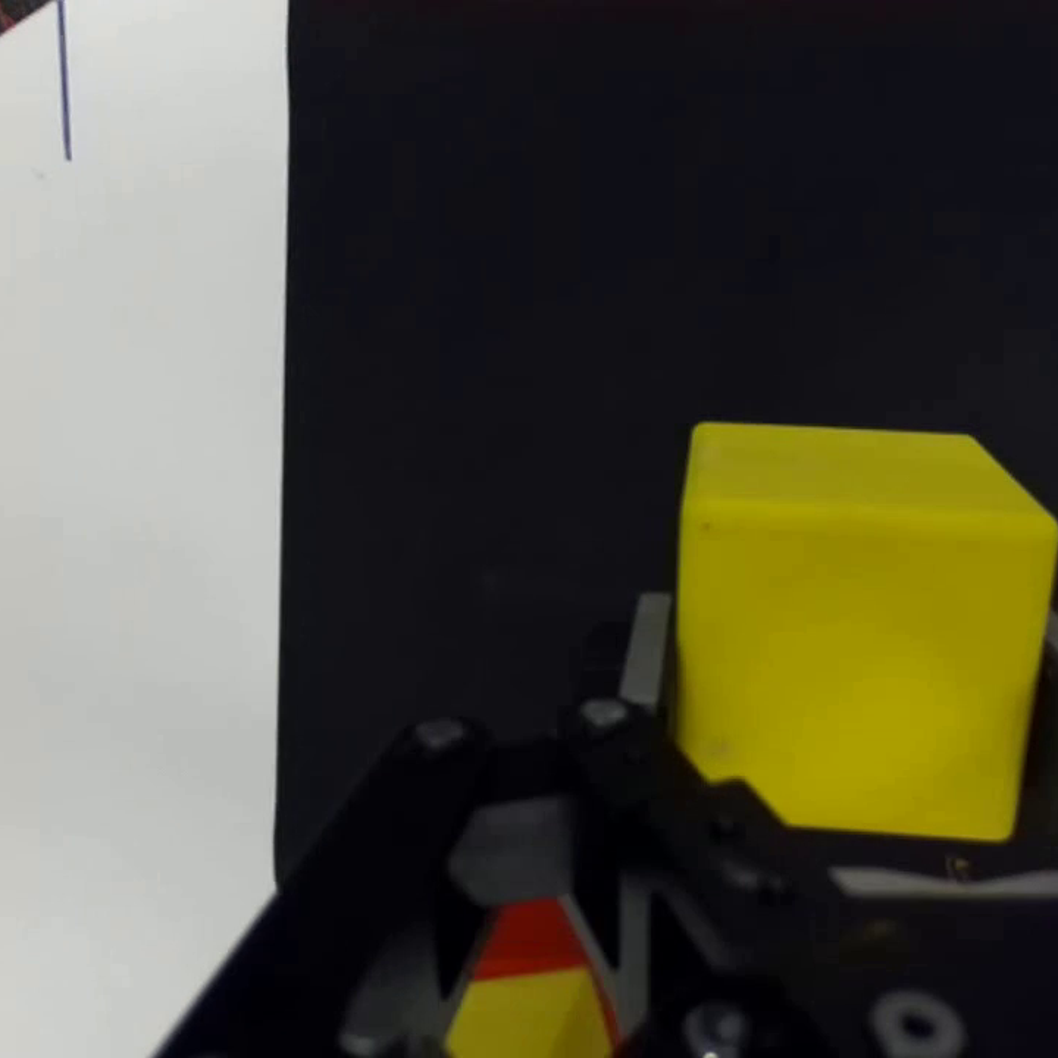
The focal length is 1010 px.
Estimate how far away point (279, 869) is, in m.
0.464
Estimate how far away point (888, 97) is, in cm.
35.8
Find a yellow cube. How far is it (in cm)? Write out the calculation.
Position in the image: (863, 541)
Opposite edges: (677, 616), (1041, 642)
Span in pixels = sqrt((1041 - 677)^2 + (642 - 616)^2) = 365 px
Physical span: about 5.2 cm
Distance from the camera = focal length * physical span / span in pixels = 1010 * 5.2 / 365 = 14.4 cm
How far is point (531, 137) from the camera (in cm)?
38.7
